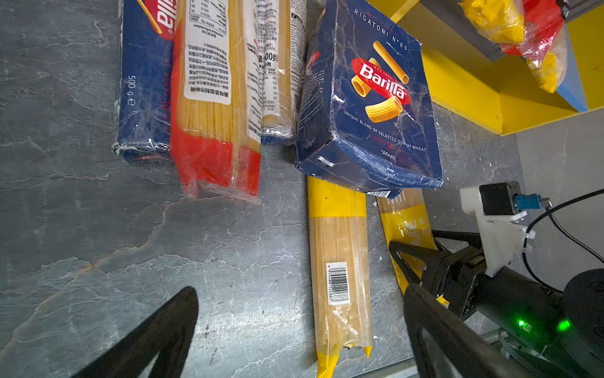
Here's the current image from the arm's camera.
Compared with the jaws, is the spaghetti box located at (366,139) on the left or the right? right
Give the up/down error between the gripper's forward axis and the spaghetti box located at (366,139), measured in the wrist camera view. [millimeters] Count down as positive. -30
